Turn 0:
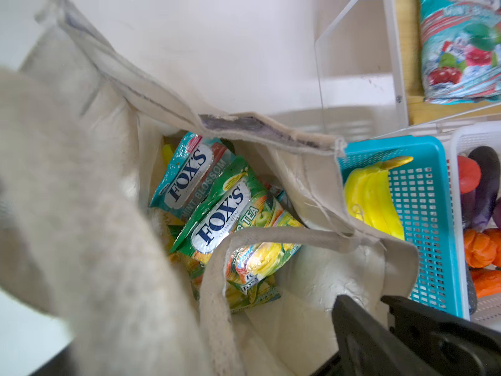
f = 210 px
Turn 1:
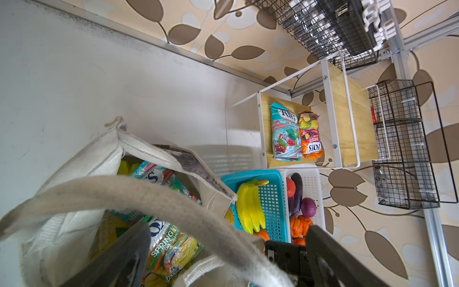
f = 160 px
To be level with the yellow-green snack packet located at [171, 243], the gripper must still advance 11.4 centimetres.
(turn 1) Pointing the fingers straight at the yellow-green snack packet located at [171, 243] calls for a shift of 9.8 centimetres to the left and 18.1 centimetres down.
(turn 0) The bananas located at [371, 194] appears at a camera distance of 40.1 centimetres.
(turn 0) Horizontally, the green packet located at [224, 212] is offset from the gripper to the left.
